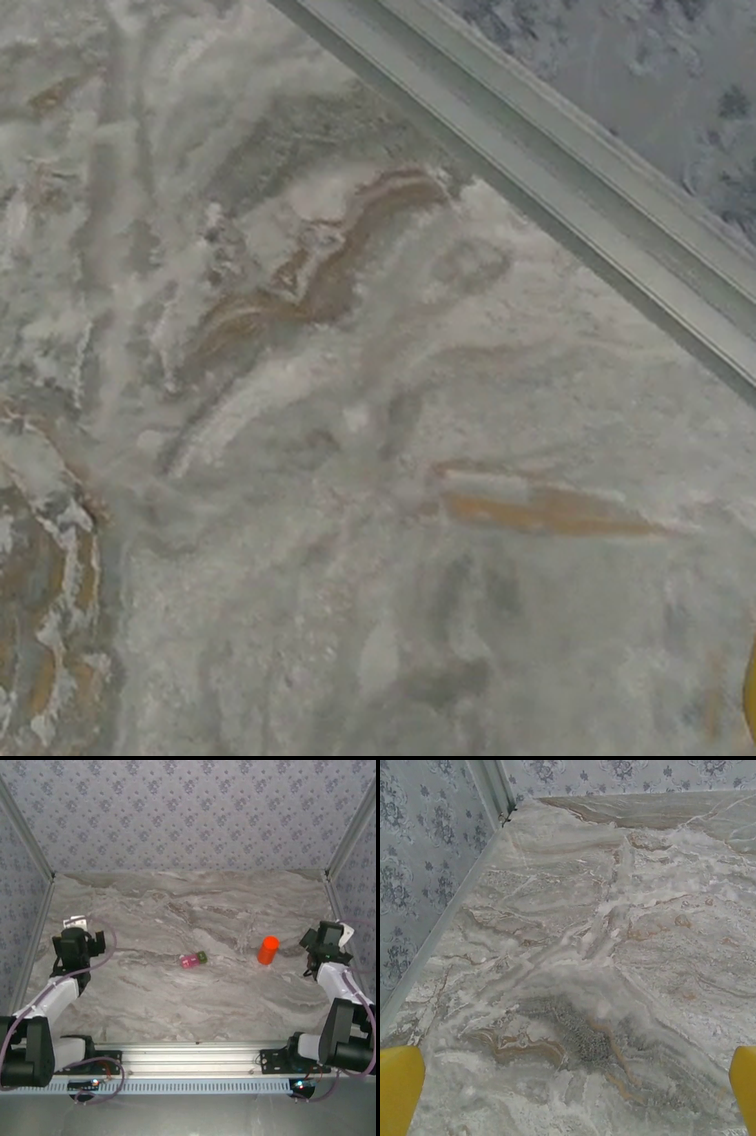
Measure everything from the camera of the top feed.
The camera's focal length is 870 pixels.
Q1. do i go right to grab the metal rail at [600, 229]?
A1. yep

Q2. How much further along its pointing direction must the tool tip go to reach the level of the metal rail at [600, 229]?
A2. 16.3 centimeters

